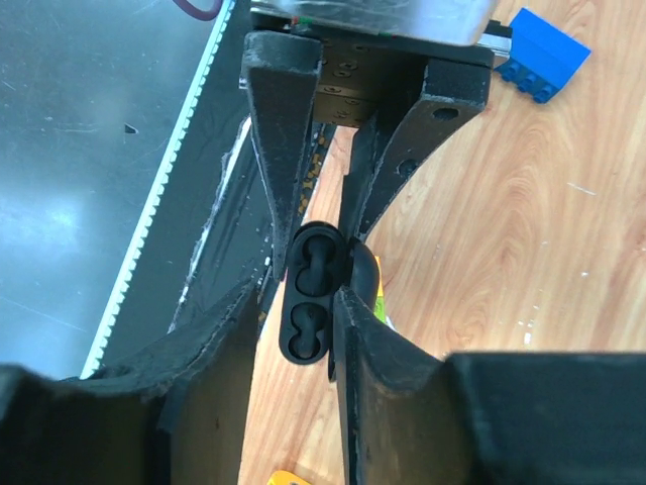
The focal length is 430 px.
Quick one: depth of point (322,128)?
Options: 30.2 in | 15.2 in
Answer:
15.2 in
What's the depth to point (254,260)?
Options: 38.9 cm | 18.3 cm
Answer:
38.9 cm
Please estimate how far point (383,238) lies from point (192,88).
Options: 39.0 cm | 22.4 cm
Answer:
22.4 cm
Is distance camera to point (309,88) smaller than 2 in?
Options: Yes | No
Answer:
No
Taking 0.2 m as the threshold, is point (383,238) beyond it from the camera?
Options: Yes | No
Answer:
Yes
